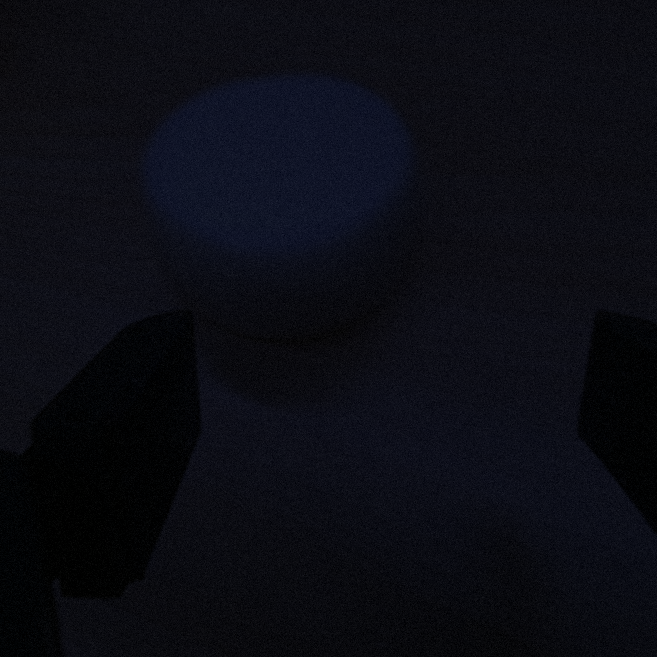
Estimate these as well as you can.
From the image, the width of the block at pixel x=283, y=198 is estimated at 0.06 metres.
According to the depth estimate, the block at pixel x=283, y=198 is 0.13 metres from the camera.
